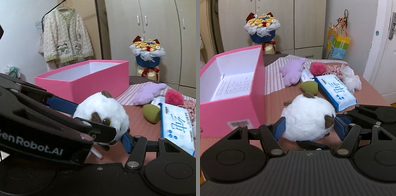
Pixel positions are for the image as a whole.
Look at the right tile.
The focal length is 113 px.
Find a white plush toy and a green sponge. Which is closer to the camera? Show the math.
White plush toy: at (308, 116), depth ≈ 13.5 cm
Green sponge: at (309, 87), depth ≈ 30.3 cm
Depths: 13.5 < 30.3
Answer: white plush toy
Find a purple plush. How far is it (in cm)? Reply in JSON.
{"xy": [293, 72], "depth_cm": 34.3}
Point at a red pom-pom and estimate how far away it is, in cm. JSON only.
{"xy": [317, 68], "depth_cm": 35.3}
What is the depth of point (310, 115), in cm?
13.6
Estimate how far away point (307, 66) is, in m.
0.456
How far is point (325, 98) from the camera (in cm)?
30.8
